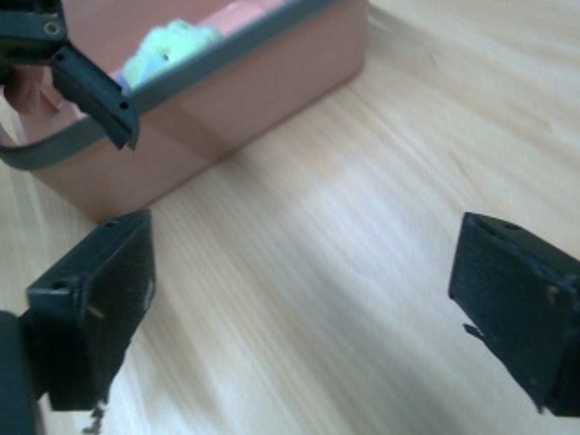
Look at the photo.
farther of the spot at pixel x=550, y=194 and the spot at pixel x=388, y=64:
the spot at pixel x=388, y=64
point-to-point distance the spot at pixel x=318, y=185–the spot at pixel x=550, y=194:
5.2 in
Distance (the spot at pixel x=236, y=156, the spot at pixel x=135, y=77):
4.0 in
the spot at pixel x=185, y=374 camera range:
8.2 in
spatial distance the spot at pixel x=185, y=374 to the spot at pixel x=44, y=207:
7.1 in
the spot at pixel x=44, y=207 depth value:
11.4 in
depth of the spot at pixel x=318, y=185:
10.3 in
